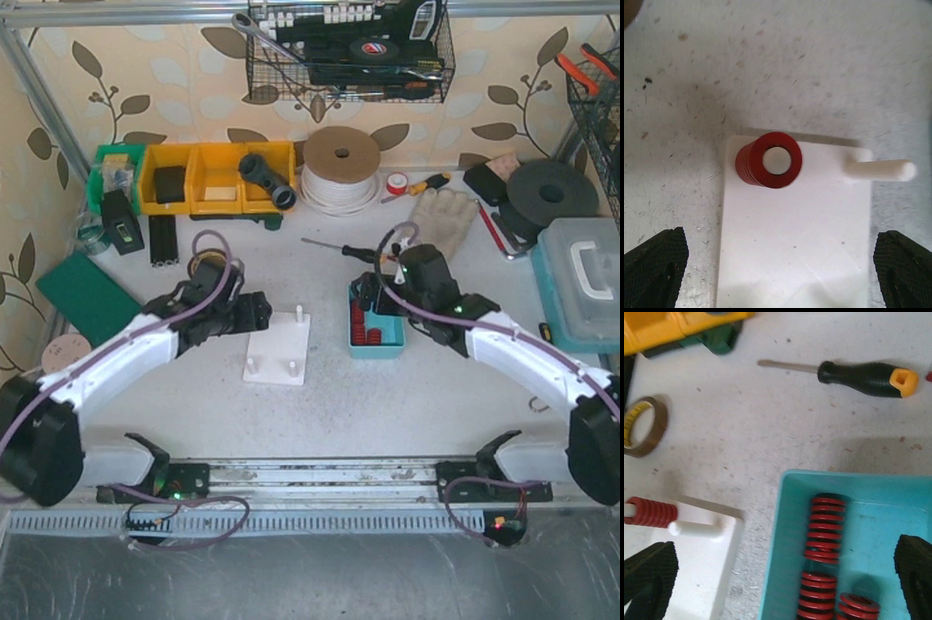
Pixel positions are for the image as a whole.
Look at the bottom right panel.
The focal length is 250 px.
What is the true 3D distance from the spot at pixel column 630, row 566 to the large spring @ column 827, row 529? 6.2 inches
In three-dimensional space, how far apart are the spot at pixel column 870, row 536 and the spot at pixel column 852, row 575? 1.4 inches
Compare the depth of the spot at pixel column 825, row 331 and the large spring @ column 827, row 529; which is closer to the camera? The large spring @ column 827, row 529
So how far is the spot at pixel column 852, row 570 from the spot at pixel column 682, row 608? 7.1 inches
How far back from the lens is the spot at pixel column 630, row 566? 2.8 inches
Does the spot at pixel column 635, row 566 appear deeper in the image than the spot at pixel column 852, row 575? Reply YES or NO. NO
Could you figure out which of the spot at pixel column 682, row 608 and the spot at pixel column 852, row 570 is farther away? The spot at pixel column 682, row 608
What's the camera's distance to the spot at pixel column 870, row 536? 8.3 inches
